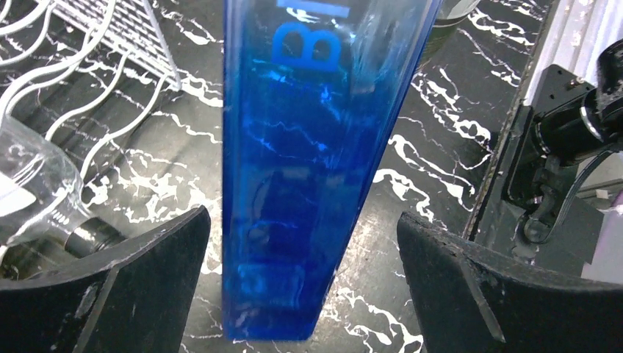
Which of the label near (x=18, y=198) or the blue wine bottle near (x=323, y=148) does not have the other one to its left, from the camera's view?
the label
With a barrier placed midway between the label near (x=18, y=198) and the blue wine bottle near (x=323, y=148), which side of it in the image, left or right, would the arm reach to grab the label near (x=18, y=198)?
left
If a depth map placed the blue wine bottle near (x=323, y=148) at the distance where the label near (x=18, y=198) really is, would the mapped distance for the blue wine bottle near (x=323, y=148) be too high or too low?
too high
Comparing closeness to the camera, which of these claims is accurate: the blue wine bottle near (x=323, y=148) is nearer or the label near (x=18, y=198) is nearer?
the blue wine bottle is nearer
